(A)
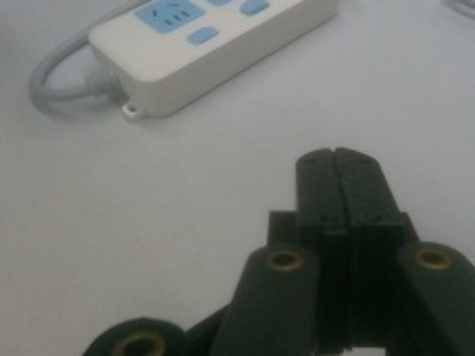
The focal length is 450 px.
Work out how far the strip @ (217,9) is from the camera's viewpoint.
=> around 28.6 cm
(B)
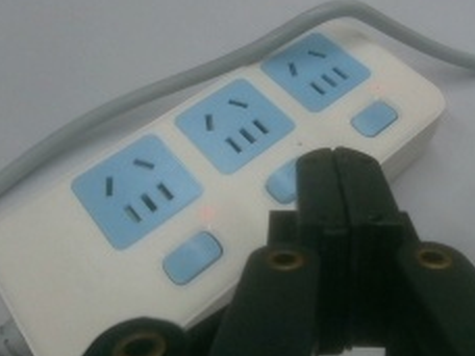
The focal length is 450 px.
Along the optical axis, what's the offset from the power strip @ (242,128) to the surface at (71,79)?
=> around 5.8 cm
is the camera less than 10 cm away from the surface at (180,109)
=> no
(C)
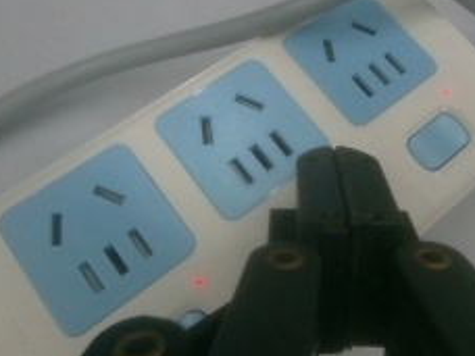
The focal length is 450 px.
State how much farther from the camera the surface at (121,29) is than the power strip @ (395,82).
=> around 3.8 cm
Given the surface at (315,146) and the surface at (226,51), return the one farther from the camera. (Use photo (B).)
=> the surface at (226,51)
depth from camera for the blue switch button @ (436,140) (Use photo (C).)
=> around 11.8 cm
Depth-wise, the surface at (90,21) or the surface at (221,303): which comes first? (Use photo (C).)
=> the surface at (221,303)
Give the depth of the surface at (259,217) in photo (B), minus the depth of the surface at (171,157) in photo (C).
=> 3.5 cm
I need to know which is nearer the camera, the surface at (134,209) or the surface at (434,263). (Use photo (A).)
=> the surface at (434,263)
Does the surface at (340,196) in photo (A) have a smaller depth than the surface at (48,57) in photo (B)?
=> yes
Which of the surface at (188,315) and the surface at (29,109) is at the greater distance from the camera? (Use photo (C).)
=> the surface at (29,109)
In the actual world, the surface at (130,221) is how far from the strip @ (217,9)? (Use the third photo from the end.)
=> around 14.6 cm
